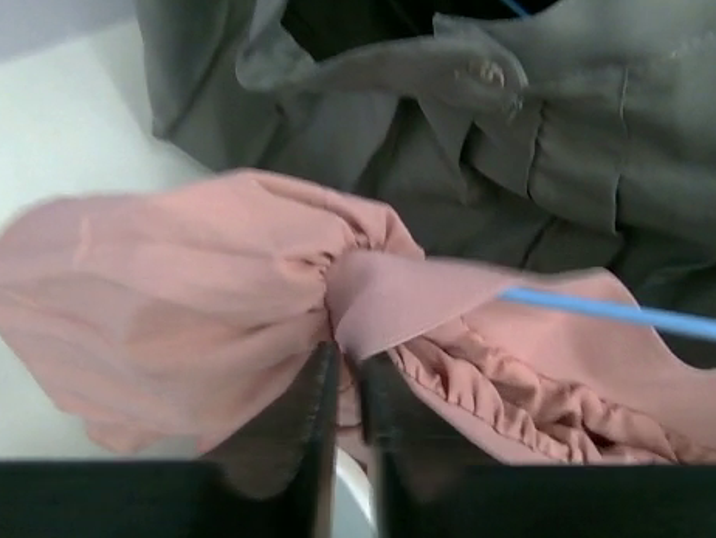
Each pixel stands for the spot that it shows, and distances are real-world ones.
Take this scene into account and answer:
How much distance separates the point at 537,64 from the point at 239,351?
14.6 centimetres

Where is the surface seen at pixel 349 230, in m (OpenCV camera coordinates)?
(-0.002, -0.011, 0.172)

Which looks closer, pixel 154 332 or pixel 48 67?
pixel 154 332

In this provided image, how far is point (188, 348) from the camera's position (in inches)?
6.56

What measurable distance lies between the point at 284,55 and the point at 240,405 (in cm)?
17.8

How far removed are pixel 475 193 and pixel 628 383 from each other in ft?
0.821

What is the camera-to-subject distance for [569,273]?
15.86 inches

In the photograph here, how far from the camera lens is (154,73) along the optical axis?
0.450 meters

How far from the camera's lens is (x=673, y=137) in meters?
0.251

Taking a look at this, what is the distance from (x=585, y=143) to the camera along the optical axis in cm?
28.4

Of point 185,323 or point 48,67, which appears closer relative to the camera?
point 185,323

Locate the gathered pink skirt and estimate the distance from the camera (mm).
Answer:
(160,303), 163 mm

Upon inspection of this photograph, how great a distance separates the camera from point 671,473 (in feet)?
0.111

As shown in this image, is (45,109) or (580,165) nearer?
(580,165)

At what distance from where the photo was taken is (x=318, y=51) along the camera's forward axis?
302 mm

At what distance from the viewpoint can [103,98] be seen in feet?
1.806

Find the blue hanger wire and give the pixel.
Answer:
[671, 323]

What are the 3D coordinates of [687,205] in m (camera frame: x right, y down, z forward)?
(0.154, -0.030, 0.280)

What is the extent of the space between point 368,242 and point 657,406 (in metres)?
0.098
